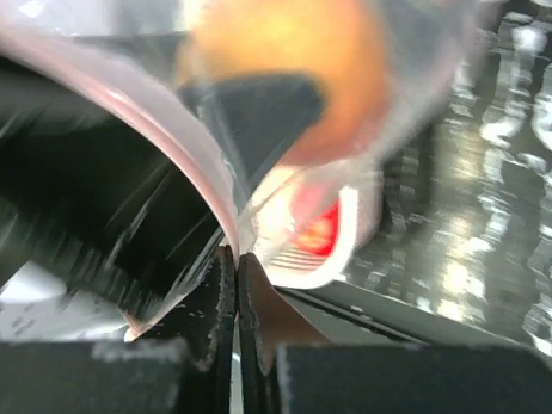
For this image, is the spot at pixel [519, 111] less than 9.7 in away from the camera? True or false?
false

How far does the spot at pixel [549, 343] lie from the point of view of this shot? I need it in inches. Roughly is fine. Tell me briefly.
Looks like 16 in.

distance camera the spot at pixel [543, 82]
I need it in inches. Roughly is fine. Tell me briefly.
Close to 15 in.

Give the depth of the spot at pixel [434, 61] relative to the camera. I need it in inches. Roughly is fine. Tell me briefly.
About 17 in.

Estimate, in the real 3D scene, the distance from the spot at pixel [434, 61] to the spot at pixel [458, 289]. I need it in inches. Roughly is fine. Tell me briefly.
8 in or so.

